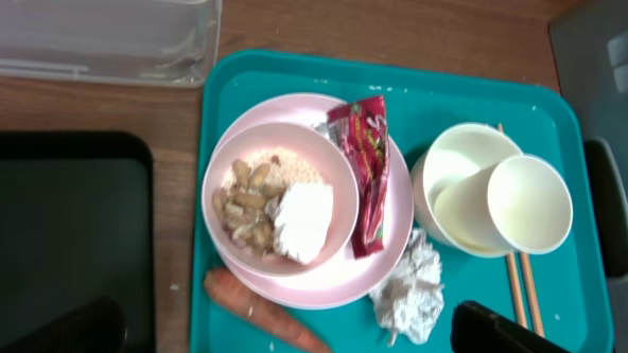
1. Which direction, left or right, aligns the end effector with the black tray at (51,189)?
left
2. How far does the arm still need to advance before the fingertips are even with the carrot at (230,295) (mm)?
128
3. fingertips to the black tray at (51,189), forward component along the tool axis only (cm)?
17.0
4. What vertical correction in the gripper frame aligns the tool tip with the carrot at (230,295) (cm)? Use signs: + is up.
-11.2
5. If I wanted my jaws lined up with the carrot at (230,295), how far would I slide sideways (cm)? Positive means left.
+4.5
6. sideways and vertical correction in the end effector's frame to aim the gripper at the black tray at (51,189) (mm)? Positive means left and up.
+187, -44
